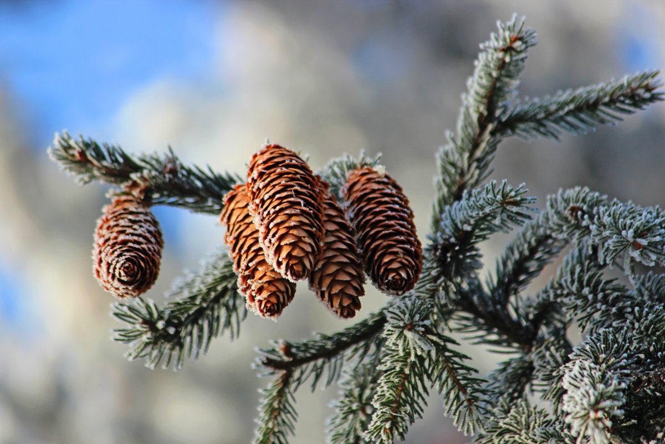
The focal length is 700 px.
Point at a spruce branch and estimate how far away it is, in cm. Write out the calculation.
Position in the image: (482, 111)
Opposite edges: (436, 213), (518, 20)
Apparent size = sqrt((518 - 436)^2 + (213 - 20)^2) = 210 px
Actual size ≈ 9.2 cm
Depth = focal length * actual size / apparent size = 700 * 9.2 / 210 = 30.7 cm
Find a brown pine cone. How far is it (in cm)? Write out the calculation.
Position in the image: (337, 263)
Opposite edges: (326, 183), (343, 317)
Apparent size = sqrt((343 - 326)^2 + (317 - 183)^2) = 135 px
Actual size ≈ 4.7 cm
Depth = focal length * actual size / apparent size = 700 * 4.7 / 135 = 24.4 cm
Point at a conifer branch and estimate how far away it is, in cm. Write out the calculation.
Position in the image: (144, 173)
Opposite edges: (49, 149), (225, 193)
Apparent size = sqrt((225 - 49)^2 + (193 - 149)^2) = 181 px
Actual size ≈ 7.7 cm
Depth = focal length * actual size / apparent size = 700 * 7.7 / 181 = 29.8 cm
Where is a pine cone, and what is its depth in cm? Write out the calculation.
Position in the image: (285, 210)
Opposite edges: (272, 144), (300, 279)
Apparent size = sqrt((300 - 272)^2 + (279 - 144)^2) = 138 px
Actual size ≈ 4.7 cm
Depth = focal length * actual size / apparent size = 700 * 4.7 / 138 = 23.8 cm
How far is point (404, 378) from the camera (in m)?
0.241
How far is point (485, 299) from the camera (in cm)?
30.6
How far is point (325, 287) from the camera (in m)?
0.239
